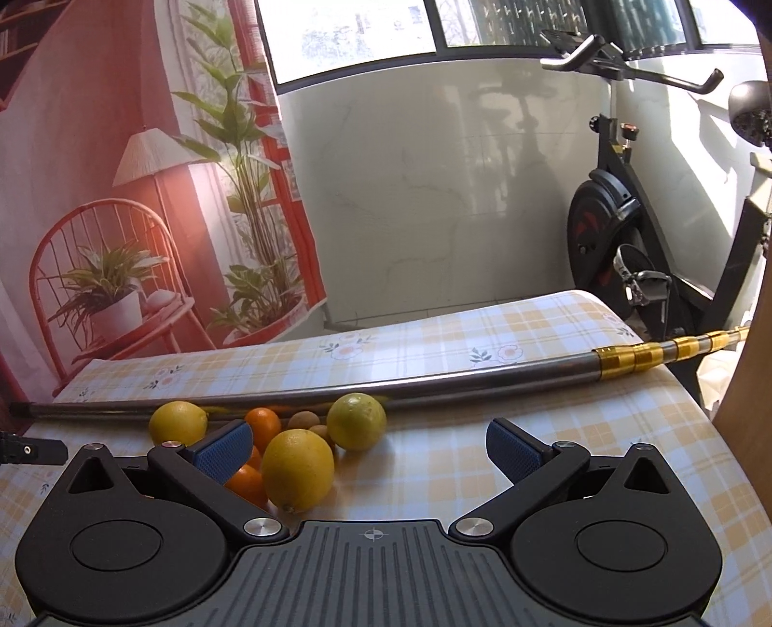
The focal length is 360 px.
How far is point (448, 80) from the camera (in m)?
1.026
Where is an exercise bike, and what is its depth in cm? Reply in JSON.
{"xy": [620, 257], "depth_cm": 56.2}
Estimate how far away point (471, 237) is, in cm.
131.6
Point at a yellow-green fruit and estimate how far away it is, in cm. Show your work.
Pixel: (355, 416)
Endpoints: (335, 442), (377, 401)
Apparent span = sqrt((377 - 335)^2 + (442 - 401)^2) = 59 px
Real span ≈ 4.7 cm
Depth = focal length * real span / apparent span = 360 * 4.7 / 59 = 28.7 cm
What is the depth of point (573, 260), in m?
1.117
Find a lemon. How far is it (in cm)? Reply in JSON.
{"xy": [298, 464], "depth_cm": 23.1}
